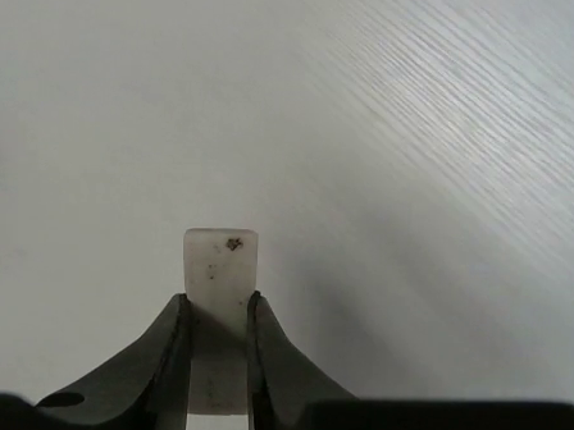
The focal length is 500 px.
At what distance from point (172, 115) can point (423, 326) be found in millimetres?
189

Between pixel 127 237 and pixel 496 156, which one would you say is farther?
pixel 127 237

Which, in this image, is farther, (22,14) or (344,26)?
(22,14)

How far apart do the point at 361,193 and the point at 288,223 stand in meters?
0.04

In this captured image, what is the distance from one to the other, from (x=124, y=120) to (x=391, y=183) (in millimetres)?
169

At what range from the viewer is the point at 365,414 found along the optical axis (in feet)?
0.11

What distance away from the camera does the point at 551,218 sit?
0.25 metres

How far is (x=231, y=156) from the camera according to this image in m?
0.29

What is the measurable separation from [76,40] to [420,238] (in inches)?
9.80

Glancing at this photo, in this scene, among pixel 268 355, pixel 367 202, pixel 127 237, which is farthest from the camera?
pixel 127 237

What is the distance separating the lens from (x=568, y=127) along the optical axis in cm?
24.4

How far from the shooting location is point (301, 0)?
0.28m

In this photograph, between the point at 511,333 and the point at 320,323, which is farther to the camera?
the point at 320,323

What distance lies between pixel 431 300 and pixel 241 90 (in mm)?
156

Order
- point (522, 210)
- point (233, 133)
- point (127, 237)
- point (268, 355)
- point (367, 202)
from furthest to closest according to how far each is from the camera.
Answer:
point (127, 237) > point (233, 133) > point (367, 202) > point (522, 210) > point (268, 355)

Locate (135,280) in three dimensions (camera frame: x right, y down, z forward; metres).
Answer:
(-0.099, 0.043, 0.319)

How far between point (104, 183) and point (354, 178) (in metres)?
0.16

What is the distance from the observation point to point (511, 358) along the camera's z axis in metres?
0.25

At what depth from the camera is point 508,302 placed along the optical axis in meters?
0.25

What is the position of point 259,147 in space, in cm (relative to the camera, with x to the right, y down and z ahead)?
(-1.6, -3.8, 28.9)

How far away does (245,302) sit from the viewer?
134 millimetres

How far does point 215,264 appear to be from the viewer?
0.13 metres

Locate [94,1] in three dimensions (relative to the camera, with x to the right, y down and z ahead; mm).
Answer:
(-123, -136, 318)
